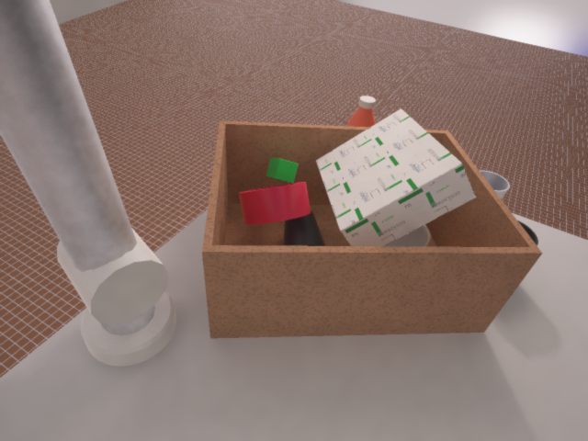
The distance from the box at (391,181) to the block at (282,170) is 19.1 cm.
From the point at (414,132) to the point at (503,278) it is 22.7 cm.
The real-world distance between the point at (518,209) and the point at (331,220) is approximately 152.0 cm.
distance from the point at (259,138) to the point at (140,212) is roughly 112.0 cm
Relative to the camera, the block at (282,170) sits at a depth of 61.7 cm.
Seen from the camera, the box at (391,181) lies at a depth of 49.3 cm.
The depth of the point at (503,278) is 49.2 cm.
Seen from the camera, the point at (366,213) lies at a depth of 47.4 cm.
